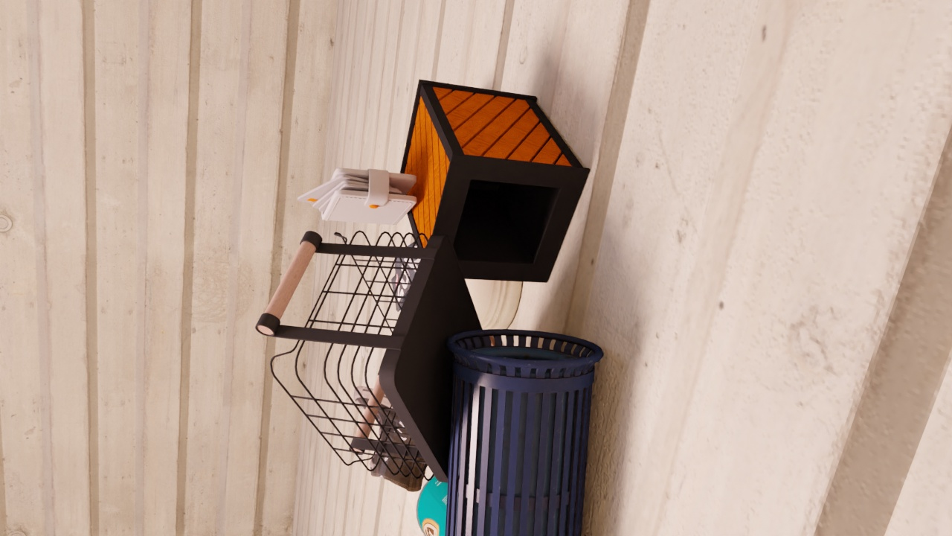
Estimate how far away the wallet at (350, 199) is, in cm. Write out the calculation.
Edges: (299, 196), (416, 203)
Real size ≈ 12.8 cm
Apparent size = √((416 − 299)² + (203 − 196)²) = 117 px
Focal length ≈ 680 px
Depth = focal length × real size ÷ apparent size = 680 × 12.8 ÷ 117 = 74.4 cm
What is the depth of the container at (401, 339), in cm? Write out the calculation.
Edges: (391, 234), (391, 475)
Real size ≈ 23.5 cm
Apparent size = 475 − 234 = 241 px
Depth = focal length × real size ÷ apparent size = 680 × 23.5 ÷ 241 = 66.3 cm
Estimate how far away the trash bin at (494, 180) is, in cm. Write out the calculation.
Edges: (494, 90), (494, 280)
Real size ≈ 20.7 cm
Apparent size = 280 − 90 = 190 px
Depth = focal length × real size ÷ apparent size = 680 × 20.7 ÷ 190 = 74.1 cm
